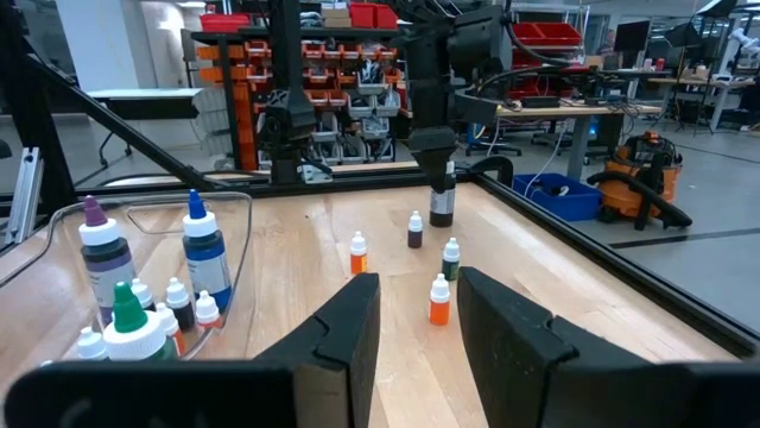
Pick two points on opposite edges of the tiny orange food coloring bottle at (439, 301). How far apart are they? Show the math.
True size ≈ 4.7 cm
Endpoints: (439, 274), (439, 325)
Size in the image = 325 − 274 = 51 px
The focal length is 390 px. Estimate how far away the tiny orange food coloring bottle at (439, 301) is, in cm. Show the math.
Depth = focal length × true size ÷ size in the image = 390 × 4.7 ÷ 51 = 35.9 cm
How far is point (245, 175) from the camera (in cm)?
76.0
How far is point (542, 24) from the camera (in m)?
3.36
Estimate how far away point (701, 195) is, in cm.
282.4
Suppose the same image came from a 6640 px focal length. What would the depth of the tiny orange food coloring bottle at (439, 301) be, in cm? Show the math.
Depth = focal length × true size ÷ size in the image = 6640 × 4.7 ÷ 51 = 611.9 cm
